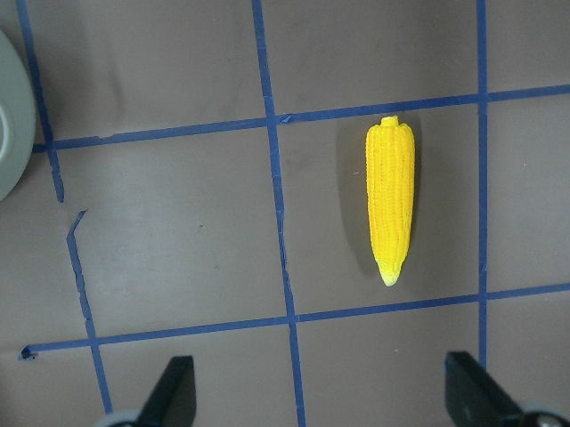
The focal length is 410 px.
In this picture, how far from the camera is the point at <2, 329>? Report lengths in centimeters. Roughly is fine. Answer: The depth is 50 cm.
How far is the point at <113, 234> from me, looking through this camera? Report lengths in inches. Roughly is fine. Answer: The depth is 19 in.
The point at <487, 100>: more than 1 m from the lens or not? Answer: no
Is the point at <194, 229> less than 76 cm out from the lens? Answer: yes
